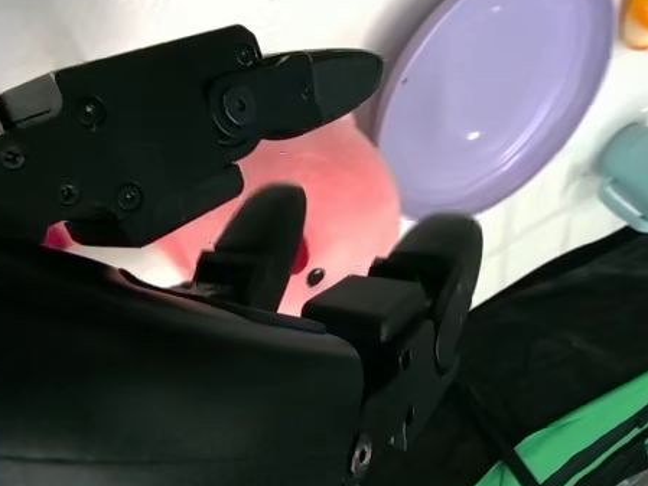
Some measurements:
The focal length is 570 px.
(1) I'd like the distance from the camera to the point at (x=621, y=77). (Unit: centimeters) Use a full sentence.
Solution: The point at (x=621, y=77) appears at a camera distance of 45.1 cm.
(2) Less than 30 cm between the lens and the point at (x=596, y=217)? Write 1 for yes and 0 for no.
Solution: 0
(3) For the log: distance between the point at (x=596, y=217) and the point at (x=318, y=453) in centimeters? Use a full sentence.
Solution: The point at (x=318, y=453) lies at a distance from the point at (x=596, y=217) of about 61.0 cm.
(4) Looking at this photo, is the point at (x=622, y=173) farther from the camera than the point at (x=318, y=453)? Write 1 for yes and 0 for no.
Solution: 1
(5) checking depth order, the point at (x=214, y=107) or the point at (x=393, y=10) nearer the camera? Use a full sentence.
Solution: Of the point at (x=214, y=107) and the point at (x=393, y=10), the one in front from the camera's view is the point at (x=214, y=107).
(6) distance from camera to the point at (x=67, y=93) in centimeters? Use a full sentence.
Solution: The point at (x=67, y=93) has a depth from the camera of 7.5 cm.
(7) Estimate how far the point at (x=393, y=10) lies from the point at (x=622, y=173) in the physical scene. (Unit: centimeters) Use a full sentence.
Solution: Between the point at (x=622, y=173) and the point at (x=393, y=10), the distance is 31.1 cm.
